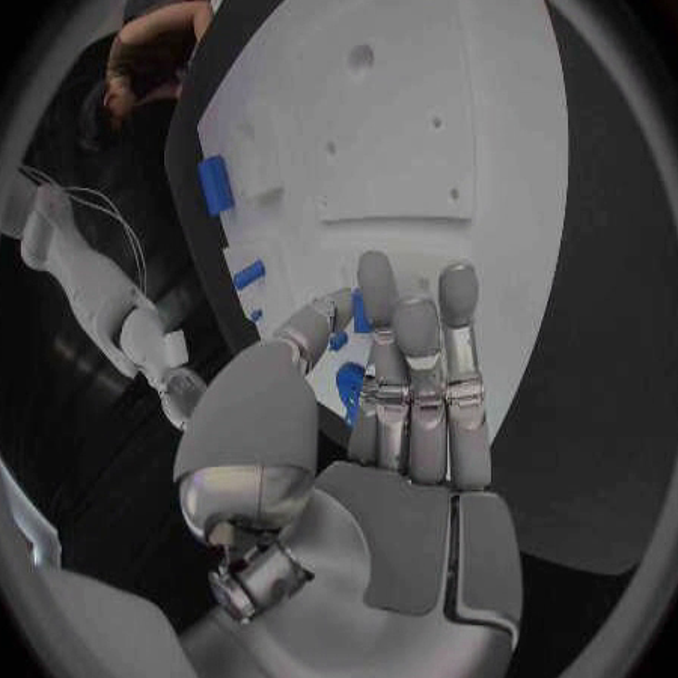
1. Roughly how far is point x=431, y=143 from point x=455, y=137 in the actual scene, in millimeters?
13mm
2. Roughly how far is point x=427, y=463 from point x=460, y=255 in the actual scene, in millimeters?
93mm
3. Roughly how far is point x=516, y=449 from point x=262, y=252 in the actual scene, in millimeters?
303mm
